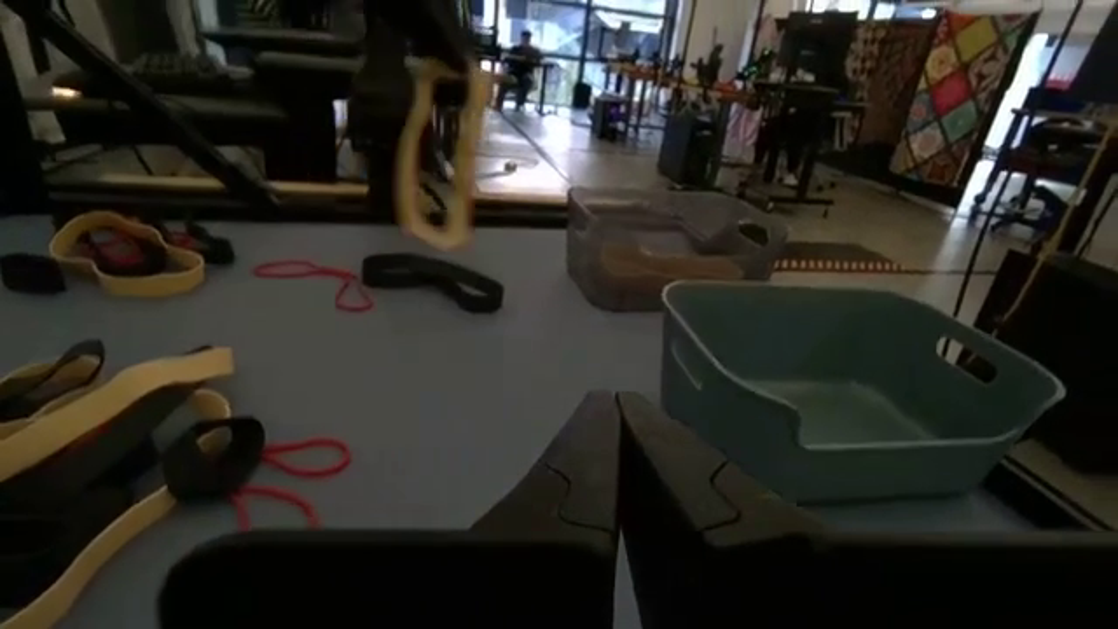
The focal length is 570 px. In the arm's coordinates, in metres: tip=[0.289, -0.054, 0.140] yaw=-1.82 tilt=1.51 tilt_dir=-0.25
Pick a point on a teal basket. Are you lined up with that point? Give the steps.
Teal basket: at (846, 393)
Where the gripper would land if lowered straight down: below the picture
Offset right in the picture ≈ 0.213 m
Offset up in the picture ≈ 0.272 m
Picture right, in the arm's axes = (cos(yaw), sin(yaw)) = (cos(-1.82), sin(-1.82)) = (-0.247, -0.969)
Picture up, in the arm's axes = (-sin(yaw), cos(yaw)) = (0.969, -0.247)
Move = offset right · picture right + offset up · picture up = 0.213 · (-0.247, -0.969) + 0.272 · (0.969, -0.247) = (0.211, -0.274) m
New position = tip + move = (0.289, -0.054) + (0.211, -0.274) = (0.500, -0.328) m
Length of the move = √(0.211² + (-0.274)²) = 0.346 m
Lined up (within 0.02 m)? 0.346 ≥ 0.02, so no
